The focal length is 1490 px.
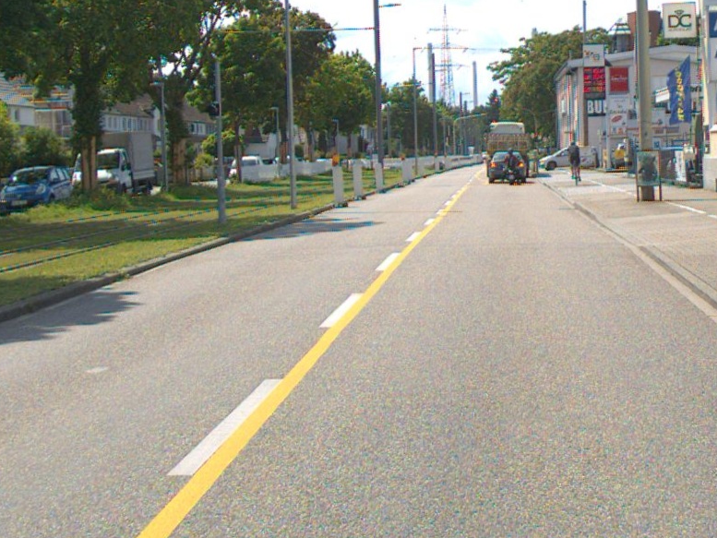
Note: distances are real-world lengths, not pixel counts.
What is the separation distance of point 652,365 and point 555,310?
347 centimetres

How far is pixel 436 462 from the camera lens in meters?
7.44

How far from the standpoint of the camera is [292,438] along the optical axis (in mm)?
8179

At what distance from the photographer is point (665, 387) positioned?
9769mm

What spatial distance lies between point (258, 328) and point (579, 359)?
3.44m

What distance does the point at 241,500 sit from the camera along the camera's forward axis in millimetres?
6894

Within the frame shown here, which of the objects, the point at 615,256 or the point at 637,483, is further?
the point at 615,256

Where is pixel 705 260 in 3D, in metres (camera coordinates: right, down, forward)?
(4.43, -0.08, 18.79)

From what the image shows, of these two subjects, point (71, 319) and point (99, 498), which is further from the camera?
point (71, 319)

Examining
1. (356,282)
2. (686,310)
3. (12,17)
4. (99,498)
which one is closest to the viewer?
(99,498)

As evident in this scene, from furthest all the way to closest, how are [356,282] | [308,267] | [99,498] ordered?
[308,267] → [356,282] → [99,498]

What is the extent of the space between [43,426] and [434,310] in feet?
19.2

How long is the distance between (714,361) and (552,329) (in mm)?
2143

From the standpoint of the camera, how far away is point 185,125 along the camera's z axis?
244 feet

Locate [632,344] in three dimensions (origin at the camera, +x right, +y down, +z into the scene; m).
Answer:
(2.20, 0.58, 11.88)

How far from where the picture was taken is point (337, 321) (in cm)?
1348

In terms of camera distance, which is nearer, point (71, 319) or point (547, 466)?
point (547, 466)

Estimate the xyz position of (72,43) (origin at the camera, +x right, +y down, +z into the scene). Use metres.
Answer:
(-9.87, -7.48, 53.09)

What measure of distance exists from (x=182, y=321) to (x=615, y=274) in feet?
19.5

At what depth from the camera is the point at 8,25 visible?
3806 centimetres

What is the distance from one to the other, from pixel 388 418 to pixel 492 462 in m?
1.37

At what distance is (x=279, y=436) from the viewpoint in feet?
27.0

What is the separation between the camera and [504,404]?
9.15 m
